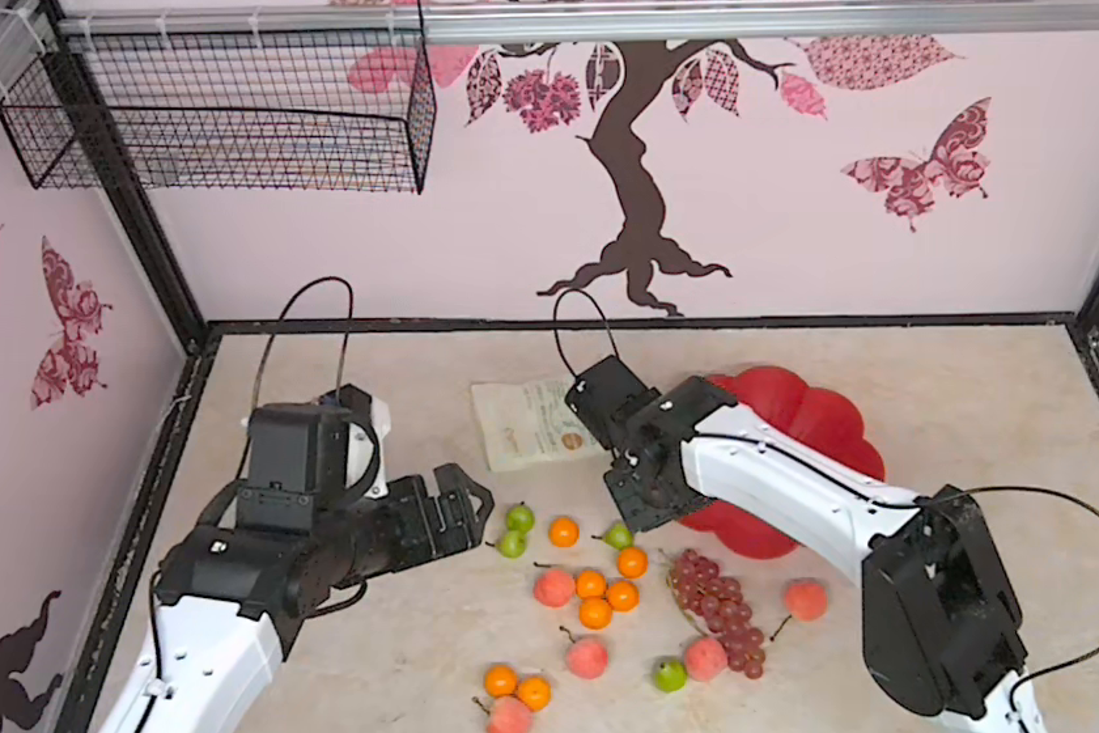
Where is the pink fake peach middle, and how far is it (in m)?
(586, 657), 0.906 m
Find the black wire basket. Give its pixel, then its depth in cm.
(87, 125), 97.5 cm
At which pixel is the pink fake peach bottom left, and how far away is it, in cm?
(509, 721), 86.7 cm
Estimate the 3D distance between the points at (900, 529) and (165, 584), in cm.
44.1
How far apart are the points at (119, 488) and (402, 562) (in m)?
0.575
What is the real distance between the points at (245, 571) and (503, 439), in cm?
56.1
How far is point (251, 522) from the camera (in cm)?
60.0
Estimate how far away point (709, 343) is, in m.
1.223
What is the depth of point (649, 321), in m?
1.252
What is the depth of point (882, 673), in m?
0.635
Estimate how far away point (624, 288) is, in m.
1.239
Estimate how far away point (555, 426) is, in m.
1.121
